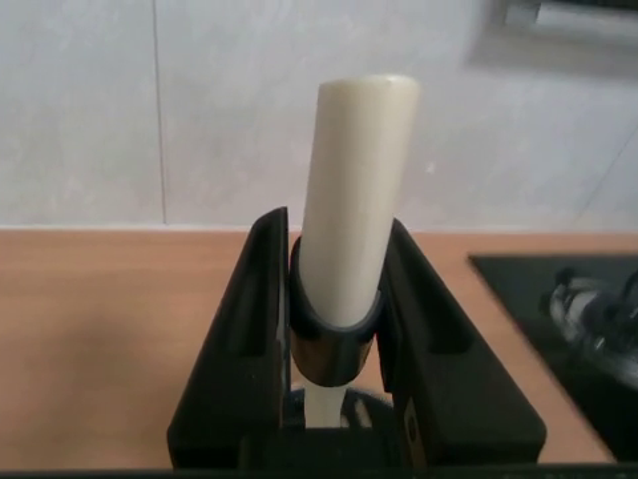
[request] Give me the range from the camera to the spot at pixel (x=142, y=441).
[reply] 395 mm
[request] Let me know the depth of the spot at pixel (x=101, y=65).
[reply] 515 mm
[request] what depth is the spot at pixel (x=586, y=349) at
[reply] 633 mm
